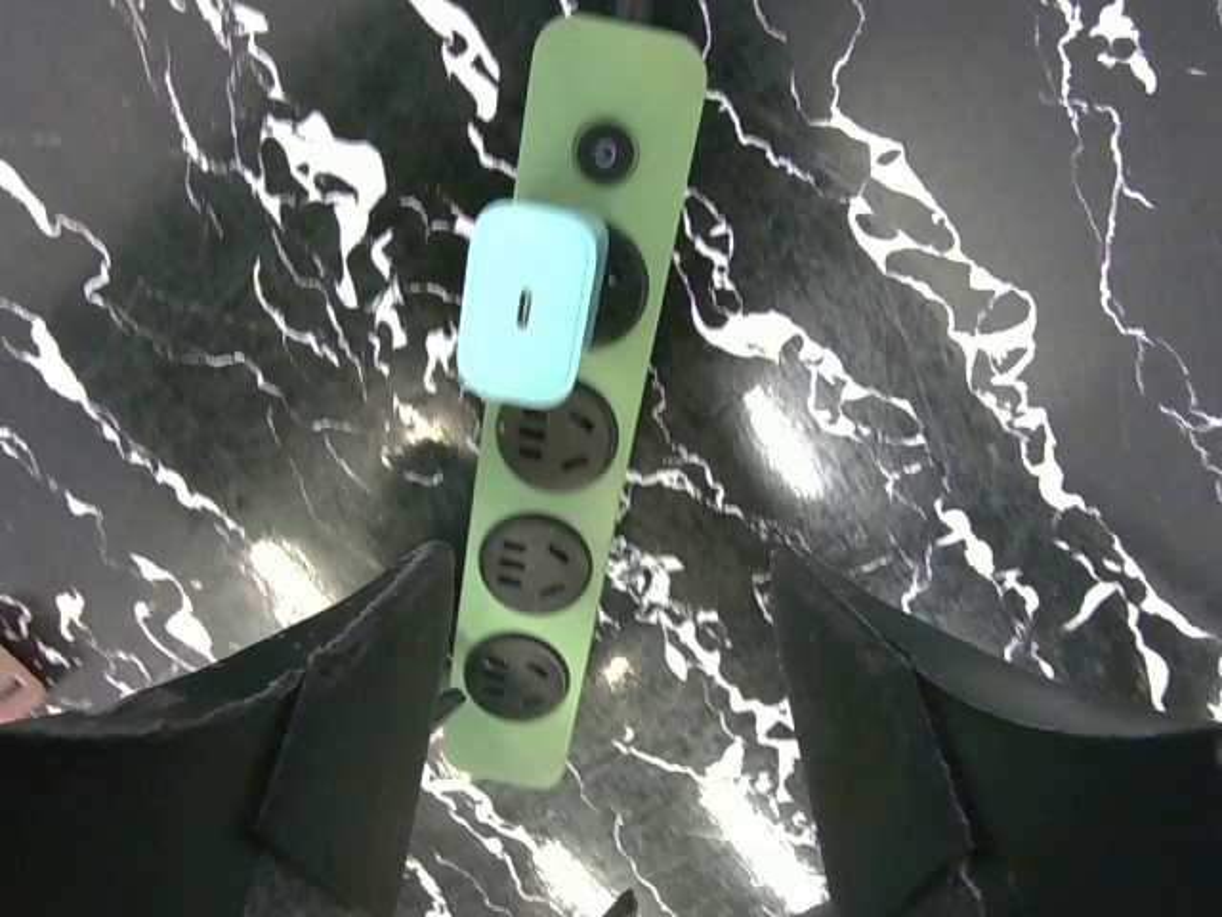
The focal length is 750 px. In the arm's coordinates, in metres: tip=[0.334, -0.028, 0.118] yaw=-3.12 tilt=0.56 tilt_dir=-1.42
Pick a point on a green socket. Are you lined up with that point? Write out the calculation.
Green socket: pixel (600, 71)
Where the gripper would land: (632, 447)
Error right in the picture ≈ -0.008 m
Error up in the picture ≈ 0.101 m
Picture right, in the arm's axes = (cos(yaw), sin(yaw)) = (cos(-3.12), sin(-3.12)) = (-1.000, -0.022)
Picture up, in the arm's axes = (-sin(yaw), cos(yaw)) = (0.022, -1.000)
Move = error right * picture right + error up * picture up = -0.008 * (-1.000, -0.022) + 0.101 * (0.022, -1.000) = (0.010, -0.101) m
New position = tip + move = (0.334, -0.028) + (0.010, -0.101) = (0.344, -0.129) m
Length of the move = sqrt(0.010^2 + (-0.101)^2) = 0.101 m
Lined up (within 0.02 m)? 0.101 >= 0.02, so no
